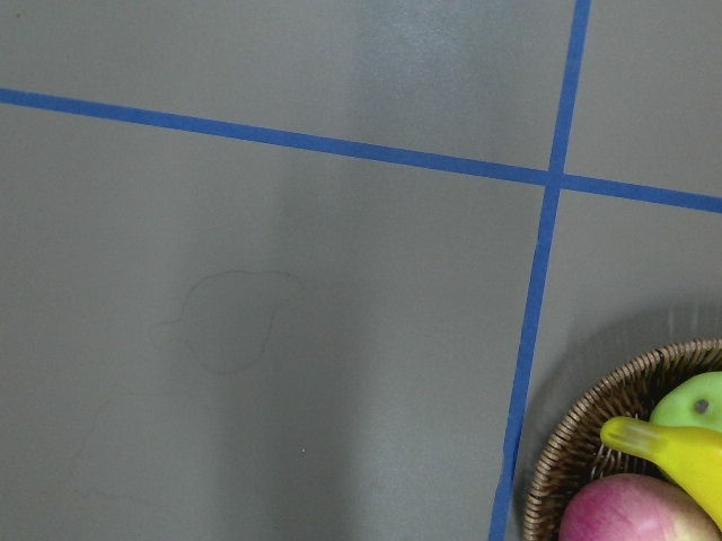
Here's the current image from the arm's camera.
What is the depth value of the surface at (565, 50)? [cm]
The camera is 34.7 centimeters from the surface at (565, 50).
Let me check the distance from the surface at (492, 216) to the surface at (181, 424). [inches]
I'd say 9.8 inches.
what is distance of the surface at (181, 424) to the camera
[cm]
Roughly 34.8 centimeters from the viewpoint.
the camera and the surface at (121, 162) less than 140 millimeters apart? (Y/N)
N
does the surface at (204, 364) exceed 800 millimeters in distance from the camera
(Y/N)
N
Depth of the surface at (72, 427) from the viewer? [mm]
Roughly 350 millimeters from the viewpoint.
